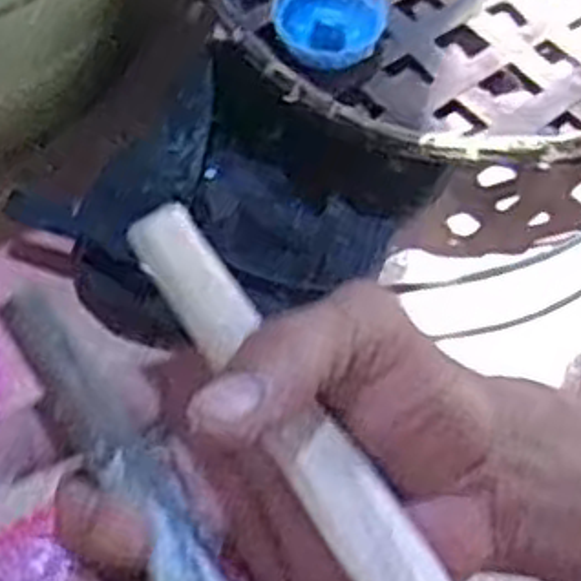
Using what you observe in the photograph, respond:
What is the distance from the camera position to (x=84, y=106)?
26.99 inches

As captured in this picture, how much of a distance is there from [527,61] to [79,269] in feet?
0.894

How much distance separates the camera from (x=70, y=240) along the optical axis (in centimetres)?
65.1

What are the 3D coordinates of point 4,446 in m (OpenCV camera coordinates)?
(-0.079, 0.043, 0.326)

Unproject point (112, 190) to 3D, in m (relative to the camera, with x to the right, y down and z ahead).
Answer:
(-0.098, -0.055, 0.648)

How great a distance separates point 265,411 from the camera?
286mm

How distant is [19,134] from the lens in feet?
2.243

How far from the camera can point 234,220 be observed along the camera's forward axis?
64.5cm

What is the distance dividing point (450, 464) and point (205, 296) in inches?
3.30

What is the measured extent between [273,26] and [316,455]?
0.386 meters

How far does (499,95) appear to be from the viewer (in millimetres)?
639

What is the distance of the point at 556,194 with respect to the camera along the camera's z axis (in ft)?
2.259

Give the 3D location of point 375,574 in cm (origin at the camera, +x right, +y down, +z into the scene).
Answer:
(2.1, 7.0, 29.6)

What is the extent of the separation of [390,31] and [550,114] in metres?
0.101

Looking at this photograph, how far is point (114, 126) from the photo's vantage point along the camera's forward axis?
2.280ft

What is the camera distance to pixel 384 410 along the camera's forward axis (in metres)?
0.315
